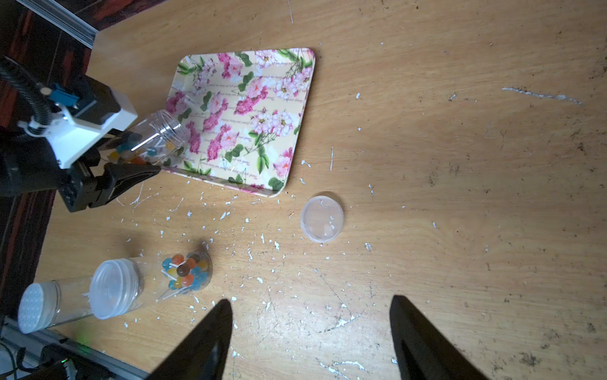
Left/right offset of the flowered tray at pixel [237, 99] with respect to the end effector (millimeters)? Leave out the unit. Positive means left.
+122
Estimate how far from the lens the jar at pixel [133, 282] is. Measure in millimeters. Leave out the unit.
226
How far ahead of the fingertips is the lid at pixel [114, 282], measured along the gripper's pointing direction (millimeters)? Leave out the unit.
93
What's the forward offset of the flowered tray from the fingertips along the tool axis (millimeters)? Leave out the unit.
321
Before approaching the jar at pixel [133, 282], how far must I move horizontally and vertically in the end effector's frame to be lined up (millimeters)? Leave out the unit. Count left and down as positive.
(+187, +98)
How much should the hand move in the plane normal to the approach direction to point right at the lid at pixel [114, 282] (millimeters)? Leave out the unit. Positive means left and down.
(+204, +94)
